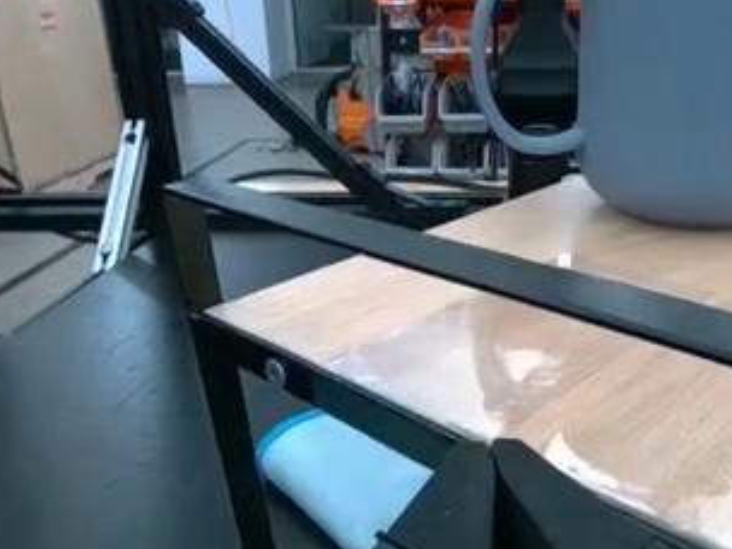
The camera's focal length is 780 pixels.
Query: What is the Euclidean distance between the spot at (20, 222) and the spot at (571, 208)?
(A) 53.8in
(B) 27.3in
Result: B
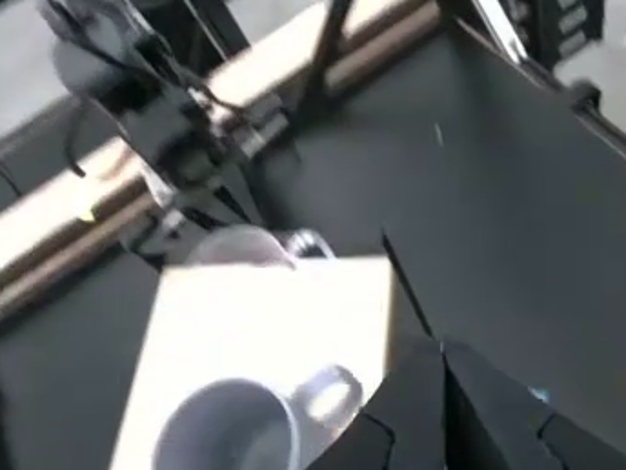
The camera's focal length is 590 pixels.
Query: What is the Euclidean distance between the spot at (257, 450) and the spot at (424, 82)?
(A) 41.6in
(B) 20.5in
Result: B
